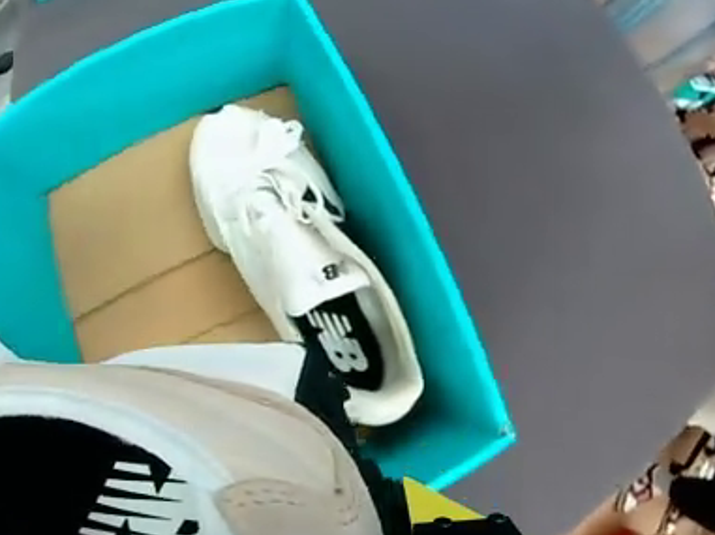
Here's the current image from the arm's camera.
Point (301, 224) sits 26.5 centimeters from the camera.
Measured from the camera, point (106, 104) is 27.1 centimeters away.
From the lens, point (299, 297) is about 23.6 centimeters away.
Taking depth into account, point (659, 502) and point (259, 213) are 197.5 centimeters apart.
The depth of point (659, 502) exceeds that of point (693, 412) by 74.7 centimeters.
